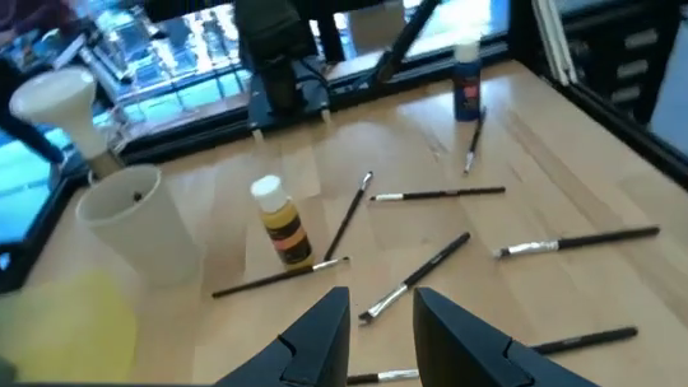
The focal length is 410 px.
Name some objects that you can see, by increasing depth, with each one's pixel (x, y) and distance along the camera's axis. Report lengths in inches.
- white plastic cup: [131, 210]; 14.3 in
- yellow paint bottle: [279, 217]; 14.5 in
- white funnel-shaped object: [64, 98]; 18.3 in
- dark blue paint bottle: [466, 73]; 19.3 in

